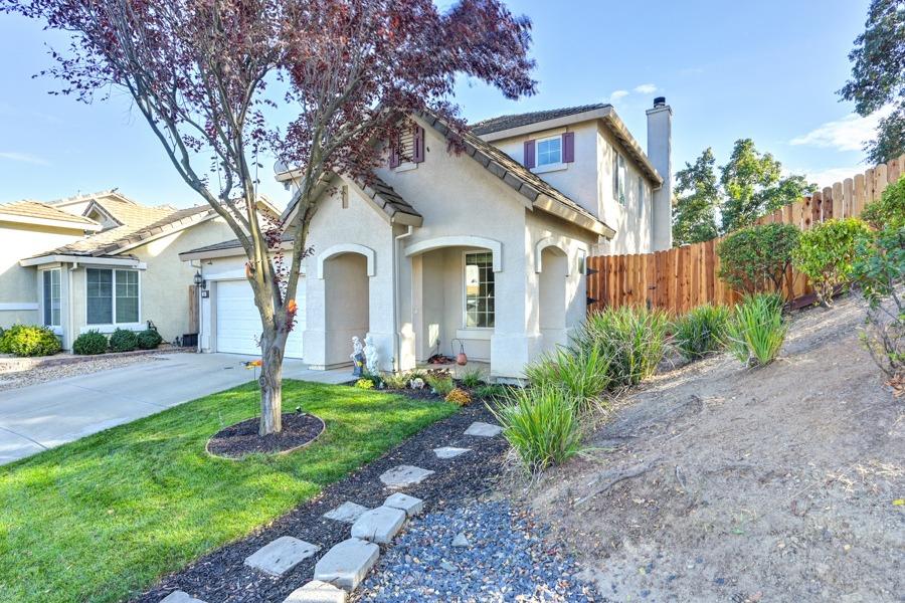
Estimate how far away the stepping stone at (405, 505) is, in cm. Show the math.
Edge pixels: (388, 496), (421, 511)
Real size ≈ 32.2 cm
Size in the image = √((421 − 388)² + (511 − 496)²) = 36 px
Focal length ≈ 450 px
Depth = focal length × real size / size in the image = 450 × 32.2 / 36 = 402.5 cm
